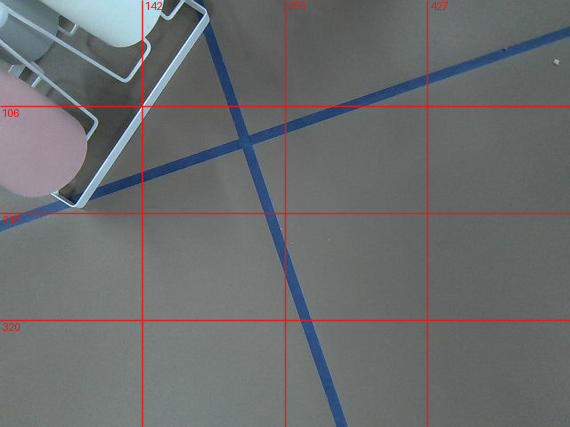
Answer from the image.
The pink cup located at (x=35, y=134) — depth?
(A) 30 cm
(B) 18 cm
(A) 30 cm
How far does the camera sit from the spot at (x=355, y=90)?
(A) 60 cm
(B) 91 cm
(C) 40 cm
(C) 40 cm
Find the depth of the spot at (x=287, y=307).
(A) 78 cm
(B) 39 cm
(B) 39 cm
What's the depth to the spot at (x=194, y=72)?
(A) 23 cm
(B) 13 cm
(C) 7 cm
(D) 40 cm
(D) 40 cm
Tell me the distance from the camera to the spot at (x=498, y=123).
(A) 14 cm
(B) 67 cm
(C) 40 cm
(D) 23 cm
(C) 40 cm
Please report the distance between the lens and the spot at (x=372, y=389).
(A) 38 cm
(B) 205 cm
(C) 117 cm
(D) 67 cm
(A) 38 cm
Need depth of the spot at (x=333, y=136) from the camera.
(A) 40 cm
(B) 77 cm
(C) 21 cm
(A) 40 cm
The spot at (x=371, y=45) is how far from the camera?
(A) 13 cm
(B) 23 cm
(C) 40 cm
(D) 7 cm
(C) 40 cm
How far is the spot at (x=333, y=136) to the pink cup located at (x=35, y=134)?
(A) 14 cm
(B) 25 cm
(B) 25 cm
